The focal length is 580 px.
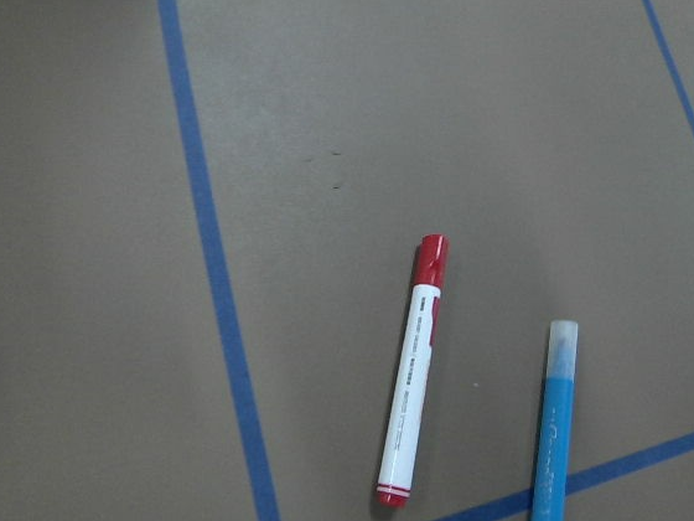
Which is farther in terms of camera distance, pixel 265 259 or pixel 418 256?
pixel 418 256

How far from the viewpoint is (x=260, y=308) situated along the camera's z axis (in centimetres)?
28.3

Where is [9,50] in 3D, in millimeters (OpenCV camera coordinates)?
(-162, -101, 274)

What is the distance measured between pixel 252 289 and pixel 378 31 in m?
0.19

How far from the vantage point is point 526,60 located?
41.0 cm

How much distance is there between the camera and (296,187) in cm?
31.1

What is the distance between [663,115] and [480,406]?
0.963 ft

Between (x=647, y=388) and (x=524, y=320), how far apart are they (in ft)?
0.32

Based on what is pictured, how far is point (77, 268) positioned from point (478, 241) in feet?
0.72

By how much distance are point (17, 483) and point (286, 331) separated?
128 millimetres

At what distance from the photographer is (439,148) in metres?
0.36

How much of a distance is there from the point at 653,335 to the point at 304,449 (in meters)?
0.25

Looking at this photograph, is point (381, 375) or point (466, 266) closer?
point (381, 375)

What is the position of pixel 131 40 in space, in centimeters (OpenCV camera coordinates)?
(-11.2, -11.5, 30.0)

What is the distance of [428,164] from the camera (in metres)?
0.35

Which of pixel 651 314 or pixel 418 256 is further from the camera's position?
pixel 651 314

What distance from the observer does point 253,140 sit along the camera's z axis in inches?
12.18

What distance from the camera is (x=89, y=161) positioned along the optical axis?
27.3 centimetres

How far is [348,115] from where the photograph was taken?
33.8 cm

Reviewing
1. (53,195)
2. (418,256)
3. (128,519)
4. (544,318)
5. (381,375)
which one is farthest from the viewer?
(544,318)

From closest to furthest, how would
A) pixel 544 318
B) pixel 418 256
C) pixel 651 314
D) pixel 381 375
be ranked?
pixel 381 375
pixel 418 256
pixel 544 318
pixel 651 314

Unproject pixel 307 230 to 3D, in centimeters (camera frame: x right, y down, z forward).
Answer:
(-2.1, -1.6, 30.6)

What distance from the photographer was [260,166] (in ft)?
1.00
